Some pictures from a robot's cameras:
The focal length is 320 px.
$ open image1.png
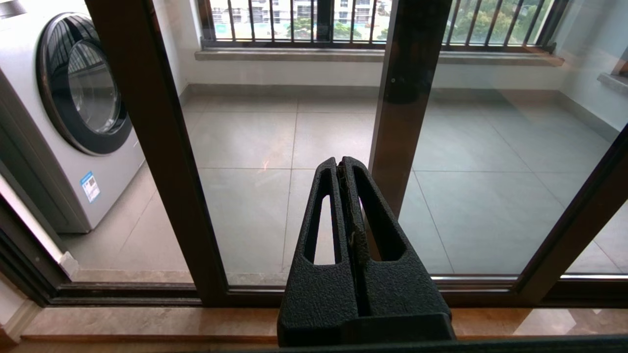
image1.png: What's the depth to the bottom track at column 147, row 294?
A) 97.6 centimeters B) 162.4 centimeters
A) 97.6 centimeters
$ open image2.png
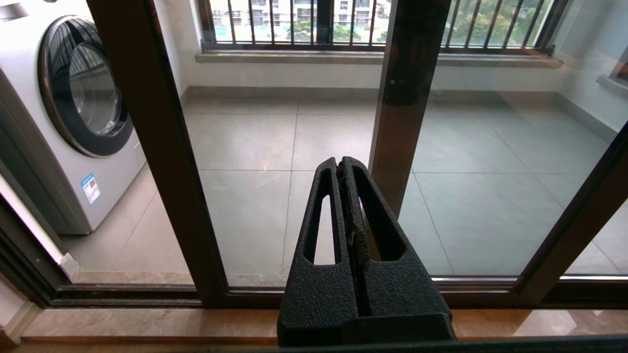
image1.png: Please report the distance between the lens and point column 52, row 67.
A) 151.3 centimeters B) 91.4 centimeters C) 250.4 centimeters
B) 91.4 centimeters
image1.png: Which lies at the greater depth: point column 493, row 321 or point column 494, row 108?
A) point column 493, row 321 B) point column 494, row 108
A) point column 493, row 321
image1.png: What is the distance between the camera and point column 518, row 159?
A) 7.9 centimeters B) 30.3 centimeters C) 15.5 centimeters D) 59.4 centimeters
D) 59.4 centimeters
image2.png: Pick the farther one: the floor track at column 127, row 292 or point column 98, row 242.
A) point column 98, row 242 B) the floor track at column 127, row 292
A) point column 98, row 242
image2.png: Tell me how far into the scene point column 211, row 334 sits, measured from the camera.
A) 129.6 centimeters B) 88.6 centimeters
B) 88.6 centimeters
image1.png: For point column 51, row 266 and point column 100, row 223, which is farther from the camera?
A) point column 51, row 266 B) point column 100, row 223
B) point column 100, row 223
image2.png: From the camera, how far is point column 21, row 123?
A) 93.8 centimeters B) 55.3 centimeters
A) 93.8 centimeters
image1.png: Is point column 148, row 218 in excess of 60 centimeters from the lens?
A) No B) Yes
B) Yes
